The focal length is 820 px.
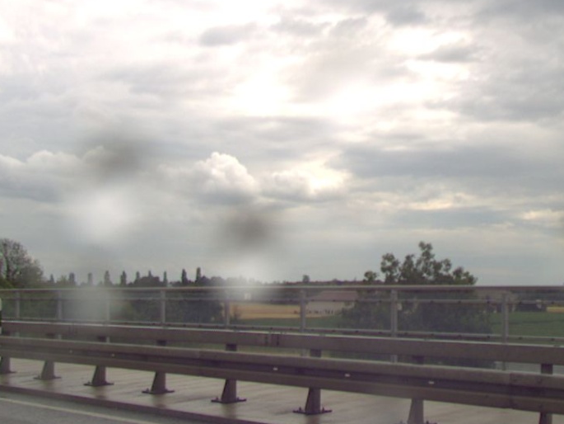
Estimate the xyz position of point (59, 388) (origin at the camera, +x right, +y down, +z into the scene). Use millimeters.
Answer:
(-3058, 2369, 11343)

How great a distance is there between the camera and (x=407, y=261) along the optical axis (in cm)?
4631

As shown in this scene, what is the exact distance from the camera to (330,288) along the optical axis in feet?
41.8

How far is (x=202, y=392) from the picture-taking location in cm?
1045

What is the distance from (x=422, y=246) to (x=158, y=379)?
35.3m

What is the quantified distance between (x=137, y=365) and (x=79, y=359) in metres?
1.27

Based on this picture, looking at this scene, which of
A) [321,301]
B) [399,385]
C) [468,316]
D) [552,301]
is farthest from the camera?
[468,316]

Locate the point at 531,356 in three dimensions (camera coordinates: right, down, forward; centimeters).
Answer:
(216, 121, 696)

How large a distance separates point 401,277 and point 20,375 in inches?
1319

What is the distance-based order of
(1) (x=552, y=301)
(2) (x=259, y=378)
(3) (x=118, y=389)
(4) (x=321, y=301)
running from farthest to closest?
(4) (x=321, y=301)
(3) (x=118, y=389)
(1) (x=552, y=301)
(2) (x=259, y=378)

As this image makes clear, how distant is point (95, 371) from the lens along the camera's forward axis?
11.3 m

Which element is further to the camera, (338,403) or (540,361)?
(338,403)

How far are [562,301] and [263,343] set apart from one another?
12.8 ft

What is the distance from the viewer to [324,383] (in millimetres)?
8157

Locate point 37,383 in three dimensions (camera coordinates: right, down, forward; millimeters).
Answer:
(-3560, 2438, 12018)

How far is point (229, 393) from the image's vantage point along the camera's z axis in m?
9.50

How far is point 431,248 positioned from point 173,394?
1469 inches

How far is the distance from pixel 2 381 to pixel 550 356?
8749mm

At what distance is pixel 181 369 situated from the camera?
969 cm

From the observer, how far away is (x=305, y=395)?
395 inches

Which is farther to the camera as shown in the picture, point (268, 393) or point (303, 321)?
point (303, 321)

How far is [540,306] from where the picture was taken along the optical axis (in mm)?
10280

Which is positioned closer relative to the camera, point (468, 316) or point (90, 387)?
point (90, 387)
